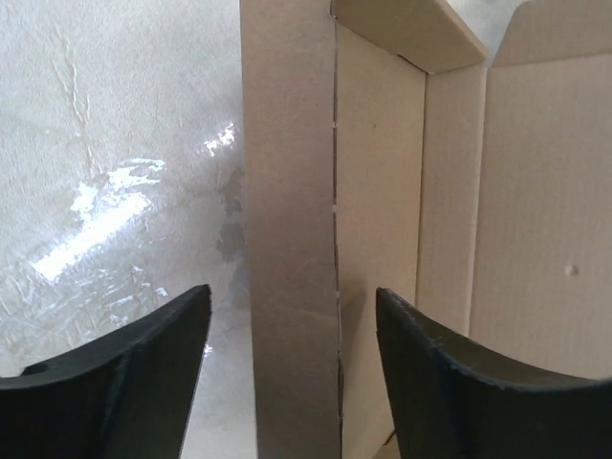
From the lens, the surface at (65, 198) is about 16.8 cm away.
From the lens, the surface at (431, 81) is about 19.0 cm away.
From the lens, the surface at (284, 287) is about 11.2 cm away.
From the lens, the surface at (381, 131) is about 15.4 cm away.
